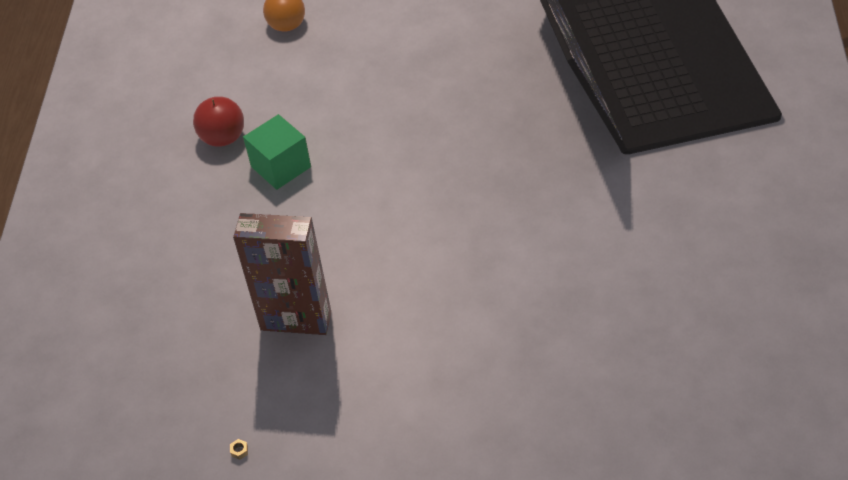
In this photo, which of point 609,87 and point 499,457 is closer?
point 499,457

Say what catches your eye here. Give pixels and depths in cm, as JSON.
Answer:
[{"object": "cube", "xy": [277, 151], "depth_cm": 168.8}, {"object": "laptop", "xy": [661, 69], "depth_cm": 180.7}]

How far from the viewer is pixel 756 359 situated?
1.51 metres

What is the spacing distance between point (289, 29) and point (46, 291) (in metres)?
0.55

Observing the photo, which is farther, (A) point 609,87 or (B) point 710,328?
(A) point 609,87

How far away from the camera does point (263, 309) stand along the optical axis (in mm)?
1542

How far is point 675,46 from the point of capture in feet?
6.02

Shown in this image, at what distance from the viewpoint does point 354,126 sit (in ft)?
5.88

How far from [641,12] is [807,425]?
71.6 centimetres

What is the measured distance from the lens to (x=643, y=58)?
1823 millimetres

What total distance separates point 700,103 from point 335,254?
0.56 metres

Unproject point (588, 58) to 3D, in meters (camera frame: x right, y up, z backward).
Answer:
(0.240, 0.264, -1.832)

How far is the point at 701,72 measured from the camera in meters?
1.80

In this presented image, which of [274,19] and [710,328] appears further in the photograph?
[274,19]

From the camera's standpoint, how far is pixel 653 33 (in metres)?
1.86

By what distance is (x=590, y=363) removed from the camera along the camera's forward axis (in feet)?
4.98

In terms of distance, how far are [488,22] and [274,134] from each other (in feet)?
1.34

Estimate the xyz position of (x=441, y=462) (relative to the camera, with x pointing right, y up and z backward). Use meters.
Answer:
(0.020, -0.256, -1.448)
